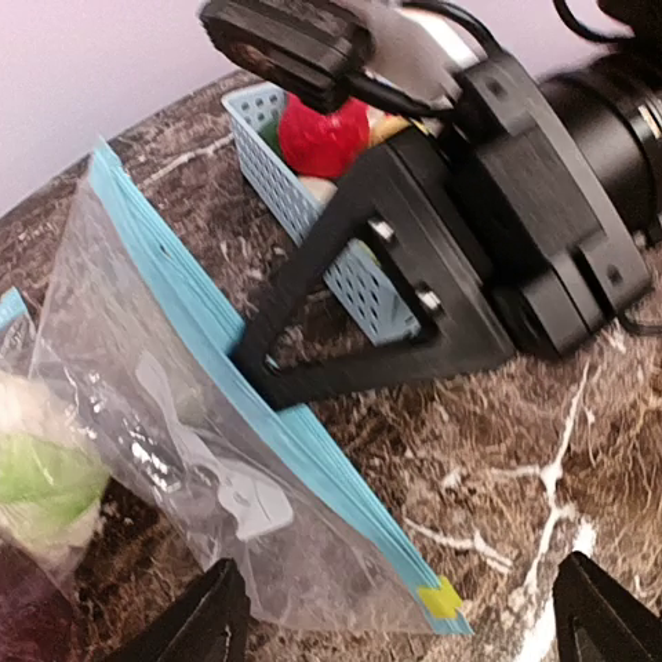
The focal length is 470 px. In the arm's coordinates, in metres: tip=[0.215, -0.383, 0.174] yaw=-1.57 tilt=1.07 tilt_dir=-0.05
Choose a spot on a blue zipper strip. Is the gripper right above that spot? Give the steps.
Blue zipper strip: at (199, 311)
Where the gripper would land: (374, 618)
Offset right in the picture ≈ -0.056 m
Offset up in the picture ≈ 0.069 m
Picture right, in the arm's axes = (cos(yaw), sin(yaw)) = (cos(-1.57), sin(-1.57)) = (0.001, -1.000)
Picture up, in the arm's axes = (-sin(yaw), cos(yaw)) = (1.000, 0.001)
Move = offset right × picture right + offset up × picture up = -0.056 × (0.001, -1.000) + 0.069 × (1.000, 0.001) = (0.069, 0.056) m
Goal = tip + move = (0.215, -0.383) + (0.069, 0.056) = (0.284, -0.327) m
Length of the move = √(0.069² + 0.056²) = 0.089 m
Lined up (within 0.02 m)? 0.089 ≥ 0.02, so no
